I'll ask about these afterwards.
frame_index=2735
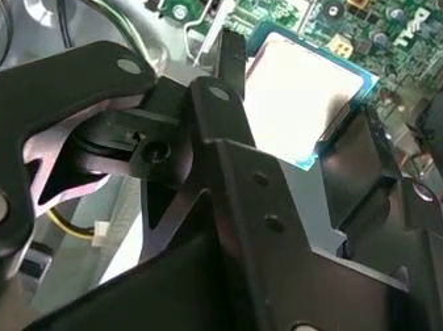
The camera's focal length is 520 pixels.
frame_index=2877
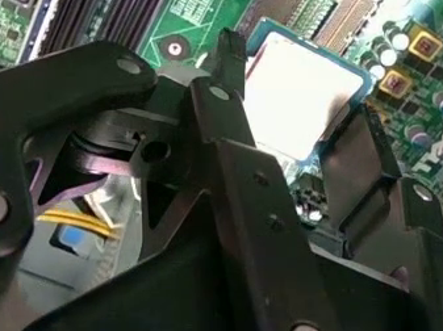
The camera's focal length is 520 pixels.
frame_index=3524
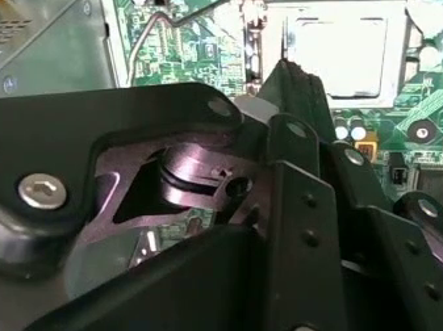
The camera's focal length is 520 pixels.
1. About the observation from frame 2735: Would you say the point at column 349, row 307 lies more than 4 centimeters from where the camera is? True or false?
True
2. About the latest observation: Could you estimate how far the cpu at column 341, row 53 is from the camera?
About 19.3 centimeters
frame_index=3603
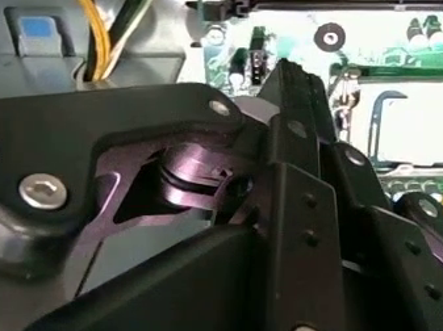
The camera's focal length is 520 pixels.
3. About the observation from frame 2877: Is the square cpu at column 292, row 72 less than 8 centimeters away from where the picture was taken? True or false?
False
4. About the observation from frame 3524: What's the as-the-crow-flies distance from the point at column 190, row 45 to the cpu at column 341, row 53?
About 6.0 centimeters
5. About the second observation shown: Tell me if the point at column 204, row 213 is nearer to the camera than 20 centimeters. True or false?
True
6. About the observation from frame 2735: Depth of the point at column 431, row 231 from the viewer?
About 10.1 centimeters
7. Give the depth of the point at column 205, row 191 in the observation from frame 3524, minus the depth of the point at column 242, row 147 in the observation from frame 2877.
2.2 centimeters
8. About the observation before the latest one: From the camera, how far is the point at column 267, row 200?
About 9.2 centimeters
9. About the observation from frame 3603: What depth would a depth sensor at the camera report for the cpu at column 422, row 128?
About 20.3 centimeters
